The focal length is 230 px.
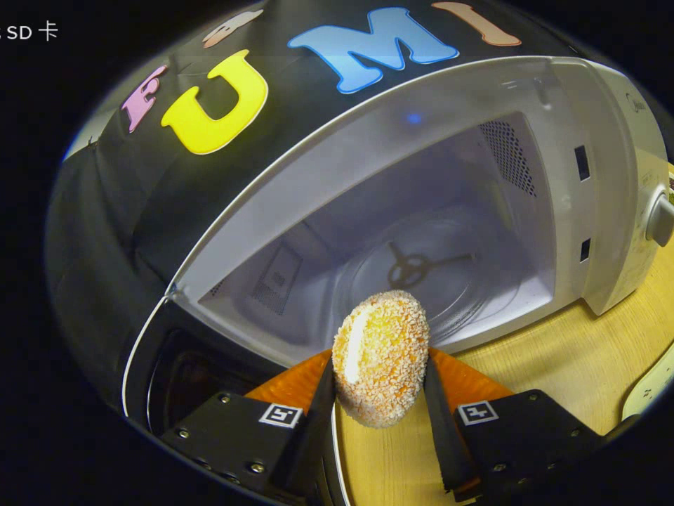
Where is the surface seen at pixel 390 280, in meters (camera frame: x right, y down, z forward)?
(0.069, 0.042, 0.288)

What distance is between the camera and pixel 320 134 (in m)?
0.072

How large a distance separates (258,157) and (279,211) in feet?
1.570

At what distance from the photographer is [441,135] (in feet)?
0.209

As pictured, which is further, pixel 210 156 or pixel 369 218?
pixel 210 156

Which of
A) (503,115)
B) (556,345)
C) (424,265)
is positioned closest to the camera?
(503,115)

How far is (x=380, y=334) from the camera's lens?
112 mm

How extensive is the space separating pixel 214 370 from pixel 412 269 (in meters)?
0.263

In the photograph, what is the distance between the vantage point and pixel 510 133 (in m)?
0.075

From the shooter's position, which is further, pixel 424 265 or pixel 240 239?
pixel 424 265

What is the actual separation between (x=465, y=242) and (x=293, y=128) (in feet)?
1.446

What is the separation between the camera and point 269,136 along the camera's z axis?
44.5 cm

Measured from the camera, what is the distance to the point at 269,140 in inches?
17.72

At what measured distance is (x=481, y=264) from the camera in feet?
0.695

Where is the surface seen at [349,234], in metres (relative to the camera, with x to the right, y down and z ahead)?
(0.022, -0.037, 0.394)

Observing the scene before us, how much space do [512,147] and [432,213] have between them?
0.251 meters

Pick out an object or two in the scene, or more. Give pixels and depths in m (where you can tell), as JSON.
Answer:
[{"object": "crumb-coated orange bun", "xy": [382, 357], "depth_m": 0.104}, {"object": "pale plate", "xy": [661, 379]}, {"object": "white microwave", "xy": [601, 176]}]

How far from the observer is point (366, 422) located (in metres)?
0.093
